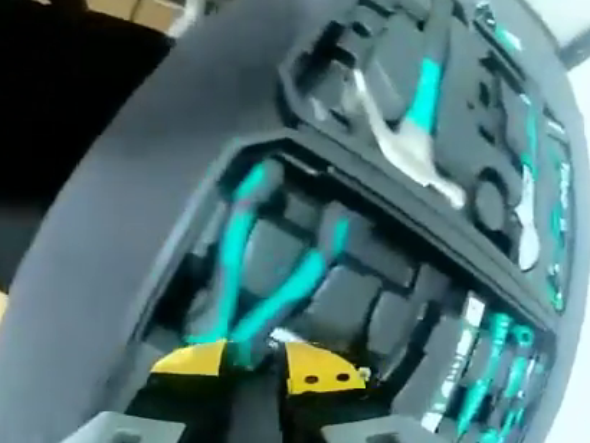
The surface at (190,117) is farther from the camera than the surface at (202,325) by 5 centimeters.
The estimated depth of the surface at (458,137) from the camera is 19 centimeters.
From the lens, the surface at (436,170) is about 18 centimeters away.
